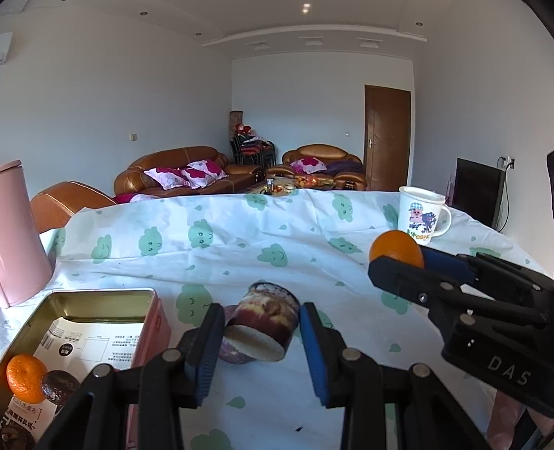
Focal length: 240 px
**Question:** What depth would a depth sensor at the camera report for pixel (367, 102)?
a: 207 cm
b: 375 cm
**Answer:** b

**Question:** Would you say the cut fruit near (263, 326) sits under 7 cm away from the camera?
a: No
b: Yes
**Answer:** a

**Question:** How far back from the lens is pixel (201, 336)?
a: 70 cm
b: 8 cm
c: 34 cm
d: 17 cm
**Answer:** b

**Question:** Pixel (321, 78) is less than 920 cm from camera, true?
a: Yes
b: No
**Answer:** a

